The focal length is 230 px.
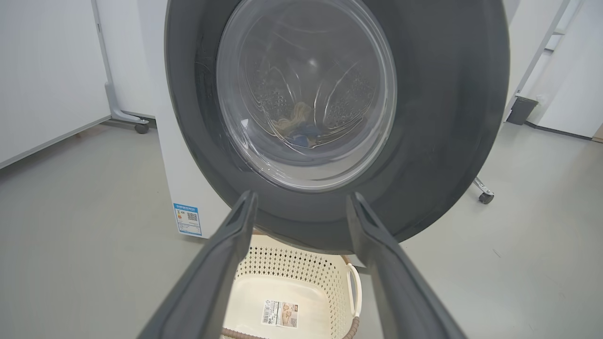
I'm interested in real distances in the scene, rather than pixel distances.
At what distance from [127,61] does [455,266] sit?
1.647 metres

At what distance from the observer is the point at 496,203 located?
110.0cm

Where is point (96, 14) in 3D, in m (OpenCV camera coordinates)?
(-0.951, -0.701, 1.000)

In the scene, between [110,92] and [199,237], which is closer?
[199,237]

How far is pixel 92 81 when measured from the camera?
1.066m

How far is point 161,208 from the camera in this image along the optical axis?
783 mm

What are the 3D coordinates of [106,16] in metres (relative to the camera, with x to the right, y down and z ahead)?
(-0.908, -0.693, 1.007)

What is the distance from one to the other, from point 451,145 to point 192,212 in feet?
1.968

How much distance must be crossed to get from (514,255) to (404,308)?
1096 mm

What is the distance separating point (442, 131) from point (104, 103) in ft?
5.006

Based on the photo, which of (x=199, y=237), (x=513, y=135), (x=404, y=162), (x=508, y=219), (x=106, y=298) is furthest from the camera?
(x=513, y=135)

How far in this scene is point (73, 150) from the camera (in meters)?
1.011

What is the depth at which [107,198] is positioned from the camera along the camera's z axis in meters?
0.785

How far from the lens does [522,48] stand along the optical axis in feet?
2.971

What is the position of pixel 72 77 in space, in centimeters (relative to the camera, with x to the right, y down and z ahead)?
(-101.4, -38.8, 95.9)

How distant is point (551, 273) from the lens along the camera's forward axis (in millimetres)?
743

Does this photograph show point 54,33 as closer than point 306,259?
No

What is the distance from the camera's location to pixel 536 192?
1.255 metres

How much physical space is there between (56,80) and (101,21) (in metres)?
0.357

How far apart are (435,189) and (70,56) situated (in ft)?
4.668

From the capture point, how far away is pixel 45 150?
3.227ft

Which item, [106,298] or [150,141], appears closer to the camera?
[106,298]

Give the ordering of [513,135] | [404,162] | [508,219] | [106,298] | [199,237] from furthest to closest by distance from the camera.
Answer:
1. [513,135]
2. [508,219]
3. [199,237]
4. [106,298]
5. [404,162]
